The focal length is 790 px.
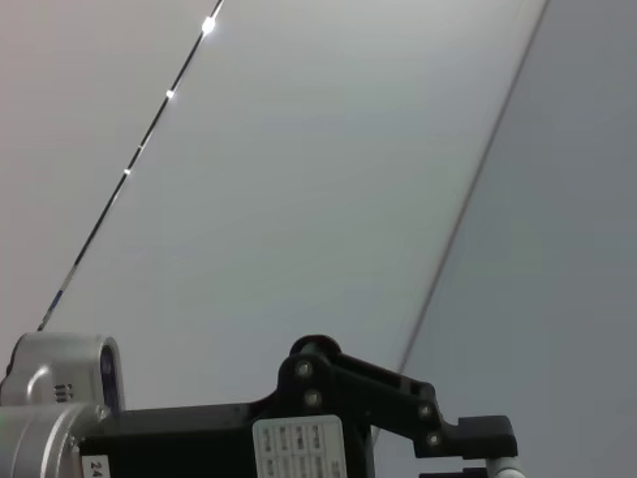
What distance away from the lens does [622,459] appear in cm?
59.4

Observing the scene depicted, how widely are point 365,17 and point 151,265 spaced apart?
36.0 cm

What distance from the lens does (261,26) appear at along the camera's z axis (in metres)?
0.812

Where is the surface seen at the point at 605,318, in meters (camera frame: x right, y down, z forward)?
(0.245, 0.068, 0.669)

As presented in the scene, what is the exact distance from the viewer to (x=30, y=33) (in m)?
0.706

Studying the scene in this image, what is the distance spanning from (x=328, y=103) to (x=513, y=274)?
0.864 ft

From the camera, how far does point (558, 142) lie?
0.828 meters

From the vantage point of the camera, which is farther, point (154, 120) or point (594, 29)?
point (594, 29)

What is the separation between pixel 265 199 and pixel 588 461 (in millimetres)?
386

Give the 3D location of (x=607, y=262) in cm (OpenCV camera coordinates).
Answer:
(25.8, 2.1, 69.7)

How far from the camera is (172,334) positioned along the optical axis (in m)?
0.746

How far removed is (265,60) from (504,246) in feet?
1.030

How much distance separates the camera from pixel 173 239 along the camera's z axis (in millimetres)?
753

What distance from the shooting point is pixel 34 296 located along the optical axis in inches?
27.30

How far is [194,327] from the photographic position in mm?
756

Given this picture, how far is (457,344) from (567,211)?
0.173 metres

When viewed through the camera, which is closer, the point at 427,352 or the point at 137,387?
the point at 137,387

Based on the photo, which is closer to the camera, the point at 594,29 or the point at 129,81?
the point at 129,81

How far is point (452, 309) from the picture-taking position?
835 mm

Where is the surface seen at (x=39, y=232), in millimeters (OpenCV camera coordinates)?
(-240, -6, 698)

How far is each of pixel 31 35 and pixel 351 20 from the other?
12.93 inches
